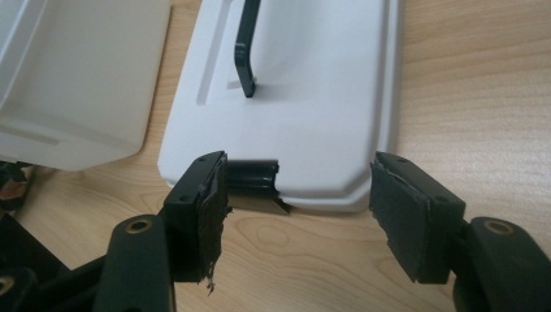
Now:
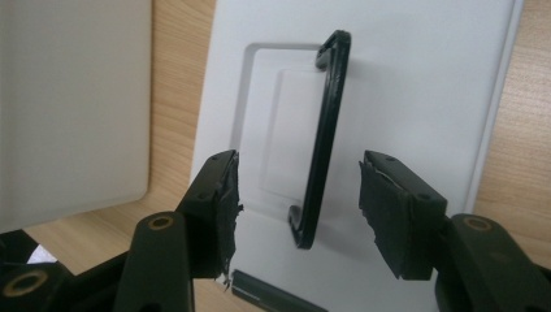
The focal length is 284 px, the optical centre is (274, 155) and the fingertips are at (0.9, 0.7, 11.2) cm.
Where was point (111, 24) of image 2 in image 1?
[134, 12]
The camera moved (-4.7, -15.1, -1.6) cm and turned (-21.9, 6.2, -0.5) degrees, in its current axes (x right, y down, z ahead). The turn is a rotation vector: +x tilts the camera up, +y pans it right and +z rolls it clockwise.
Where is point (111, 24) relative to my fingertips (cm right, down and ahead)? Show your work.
Match in image 1: (134, 12)
Lens distortion: small
Corrected for the turn = (134, 12) rotated by (21.9, -6.2, 0.5) degrees = (33, -192)
Parallax in y = -192 - 24 = -216 px
Pixels from centre = -192 - 155 = -347 px
Depth = (focal length × move down - pixels from centre × move ahead) / parallax = (284 × (-15.1) - (-347) × (-1.6)) / (-216) = (-4288.4 - 555.2) / (-216) = -4843.6 / (-216) = 22.4 cm
Right of the camera ≈ -13.1 cm
Down from the camera ≈ -10.5 cm
From the fingertips = (right, down, depth) - fingertips = (-13.1, -10.5, 22.4) - (0.9, 0.7, 11.2) = (-14.0, -11.2, 11.2) cm
Would the fingertips close on that exact spot? no
